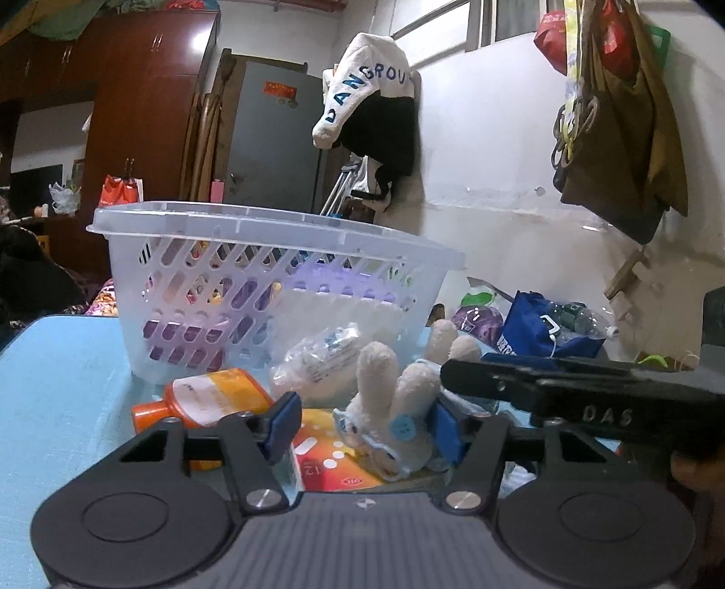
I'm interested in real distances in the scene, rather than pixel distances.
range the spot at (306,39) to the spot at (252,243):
335.3 centimeters
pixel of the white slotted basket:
(253,290)
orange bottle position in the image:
(213,398)
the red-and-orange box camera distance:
16.8 centimeters
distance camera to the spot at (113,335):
27.6 centimeters
